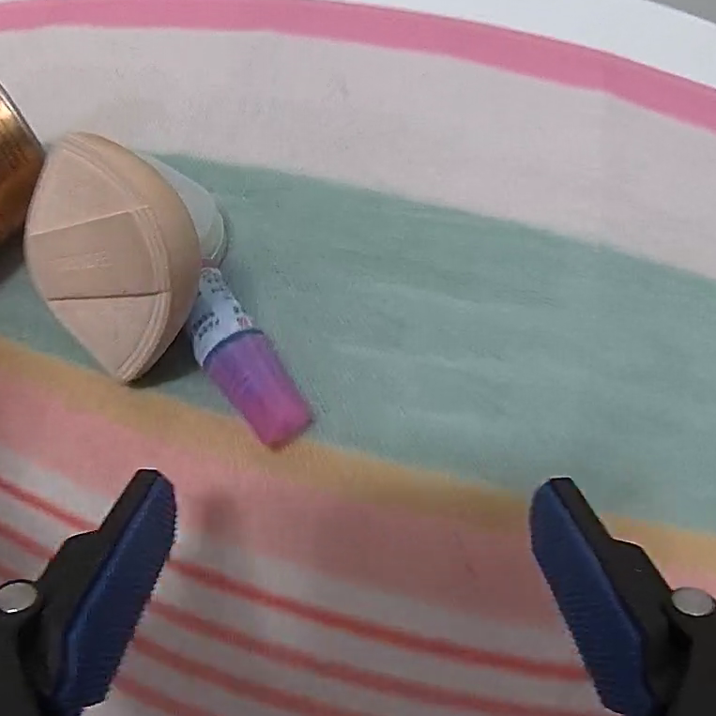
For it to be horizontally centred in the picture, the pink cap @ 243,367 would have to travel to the right.
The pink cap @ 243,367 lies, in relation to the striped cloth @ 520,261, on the left side of it in the image.
